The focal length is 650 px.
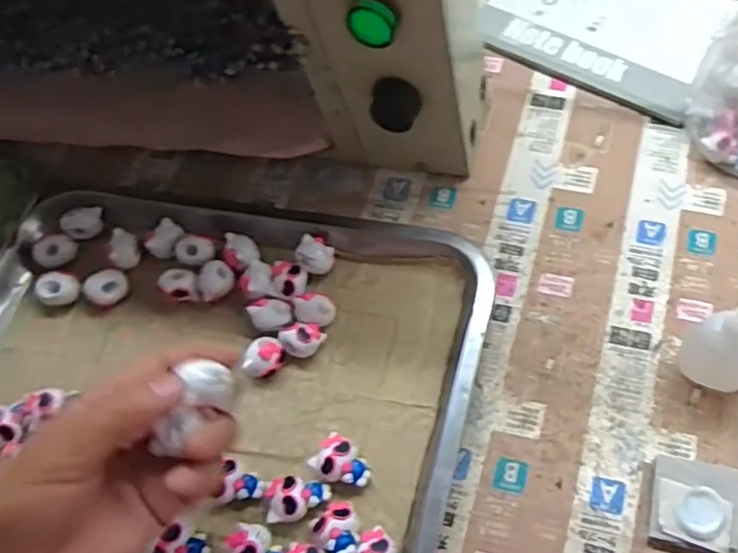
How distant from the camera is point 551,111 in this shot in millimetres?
504

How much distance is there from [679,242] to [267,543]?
0.326 metres

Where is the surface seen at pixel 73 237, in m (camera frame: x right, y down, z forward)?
(-0.200, -0.025, 0.528)

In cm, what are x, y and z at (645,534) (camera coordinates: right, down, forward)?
(15.7, 14.8, 34.1)

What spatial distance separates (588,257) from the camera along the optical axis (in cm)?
43.6

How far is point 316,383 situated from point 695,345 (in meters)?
0.240

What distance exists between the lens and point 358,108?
18.13 inches

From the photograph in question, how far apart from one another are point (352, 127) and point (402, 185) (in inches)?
2.15

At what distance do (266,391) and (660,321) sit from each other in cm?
26.1

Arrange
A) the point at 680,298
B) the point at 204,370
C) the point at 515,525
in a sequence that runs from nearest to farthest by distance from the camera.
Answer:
the point at 204,370 < the point at 515,525 < the point at 680,298

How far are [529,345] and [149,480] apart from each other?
227 millimetres

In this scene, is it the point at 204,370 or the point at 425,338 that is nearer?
the point at 204,370

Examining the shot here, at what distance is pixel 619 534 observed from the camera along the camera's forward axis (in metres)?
0.345

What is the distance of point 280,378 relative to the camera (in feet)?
1.457

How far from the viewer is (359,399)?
42.1 centimetres

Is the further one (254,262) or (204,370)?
(254,262)

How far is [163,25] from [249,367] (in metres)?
0.328

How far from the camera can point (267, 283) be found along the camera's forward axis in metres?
0.462

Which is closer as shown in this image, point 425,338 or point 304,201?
point 425,338

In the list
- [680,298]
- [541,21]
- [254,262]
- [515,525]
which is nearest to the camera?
[515,525]

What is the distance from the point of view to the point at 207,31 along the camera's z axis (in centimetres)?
59.6

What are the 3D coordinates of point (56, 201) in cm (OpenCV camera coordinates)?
(-21.3, -5.0, 53.3)

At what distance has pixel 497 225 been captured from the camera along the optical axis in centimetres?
46.3
